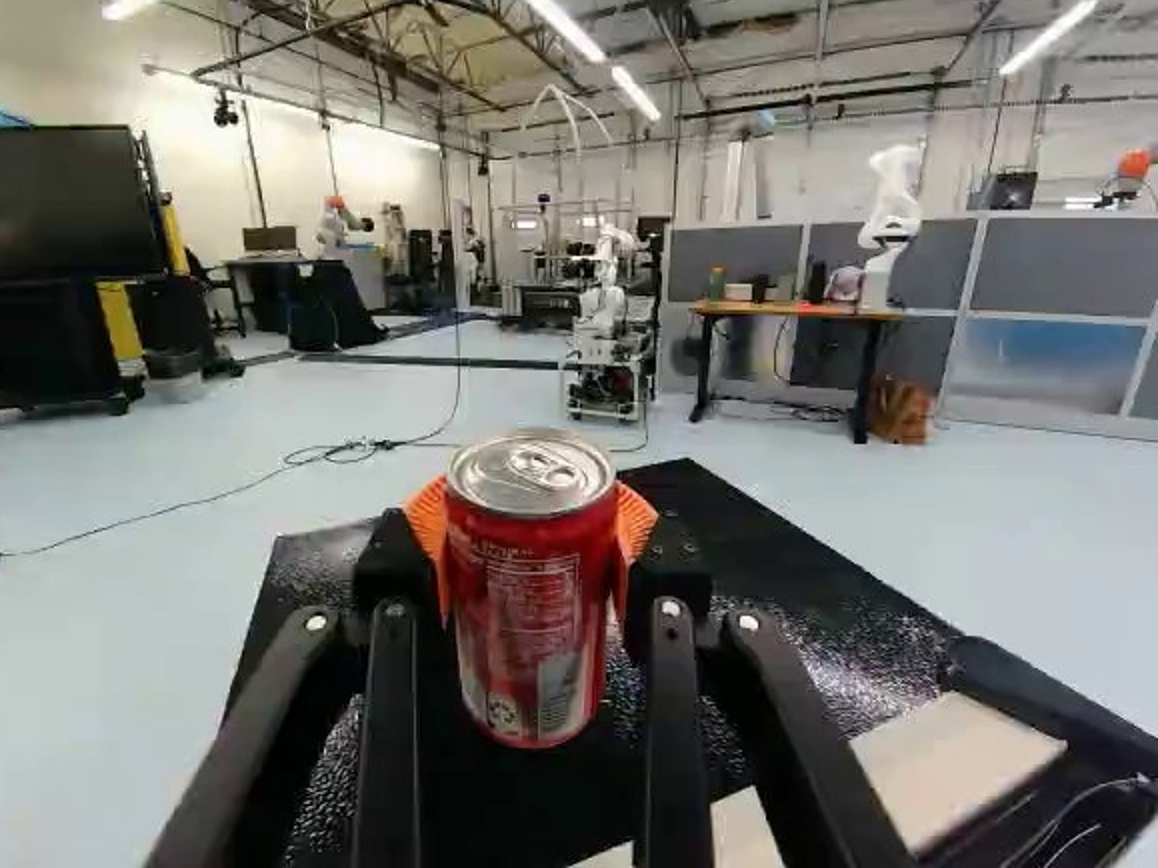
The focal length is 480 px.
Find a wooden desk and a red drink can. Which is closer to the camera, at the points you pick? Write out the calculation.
Wooden desk: pixel (799, 311), depth ~ 273.8 cm
Red drink can: pixel (531, 609), depth ~ 14.9 cm
Compare the depths: 14.9 < 273.8
Closer: red drink can
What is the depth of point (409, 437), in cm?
286.0
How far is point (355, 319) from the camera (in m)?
5.454
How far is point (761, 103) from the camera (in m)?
7.072
